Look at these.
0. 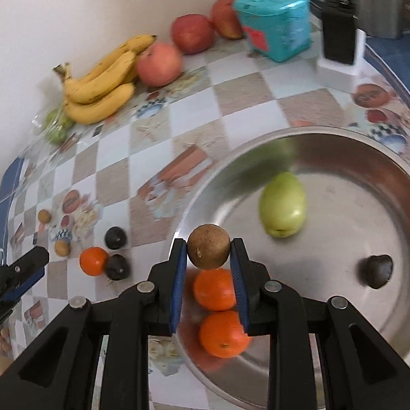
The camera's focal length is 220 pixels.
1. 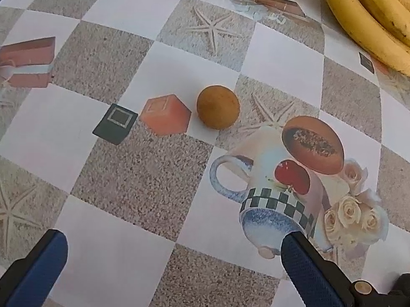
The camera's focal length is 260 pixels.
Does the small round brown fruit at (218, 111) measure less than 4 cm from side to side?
yes
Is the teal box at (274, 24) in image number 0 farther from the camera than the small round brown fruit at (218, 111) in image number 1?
yes
